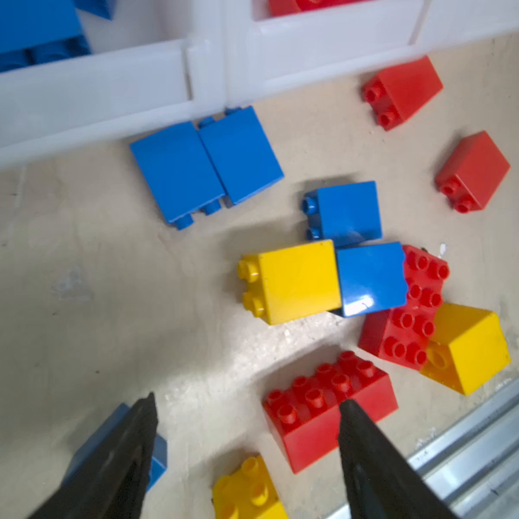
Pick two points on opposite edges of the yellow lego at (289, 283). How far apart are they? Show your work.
True size ≈ 3.1 cm
Opposite edges: (283, 249), (297, 318)
Apparent size = √((297 - 283)² + (318 - 249)²) = 70 px
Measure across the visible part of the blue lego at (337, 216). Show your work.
True size ≈ 4.1 cm
Opposite edges: (308, 220), (379, 211)
Apparent size = √((379 - 308)² + (220 - 211)²) = 72 px
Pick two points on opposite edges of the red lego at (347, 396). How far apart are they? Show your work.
True size ≈ 6.4 cm
Opposite edges: (276, 436), (387, 375)
Apparent size = √((387 - 276)² + (436 - 375)²) = 127 px
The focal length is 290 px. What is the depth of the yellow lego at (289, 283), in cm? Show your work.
Distance from the camera = focal length · true size / apparent size = 290 · 3.1 / 70 = 12.8 cm
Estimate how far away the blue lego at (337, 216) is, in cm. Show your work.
Distance from the camera = focal length · true size / apparent size = 290 · 4.1 / 72 = 16.5 cm
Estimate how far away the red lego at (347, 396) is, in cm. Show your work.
Distance from the camera = focal length · true size / apparent size = 290 · 6.4 / 127 = 14.6 cm
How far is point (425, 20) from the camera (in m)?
0.142
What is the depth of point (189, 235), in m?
0.155
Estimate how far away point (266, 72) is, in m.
0.126
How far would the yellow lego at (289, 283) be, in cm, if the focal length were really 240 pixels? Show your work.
Distance from the camera = focal length · true size / apparent size = 240 · 3.1 / 70 = 10.6 cm
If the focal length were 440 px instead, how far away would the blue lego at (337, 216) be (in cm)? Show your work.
Distance from the camera = focal length · true size / apparent size = 440 · 4.1 / 72 = 25.1 cm
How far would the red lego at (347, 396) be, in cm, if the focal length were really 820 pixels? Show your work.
Distance from the camera = focal length · true size / apparent size = 820 · 6.4 / 127 = 41.3 cm
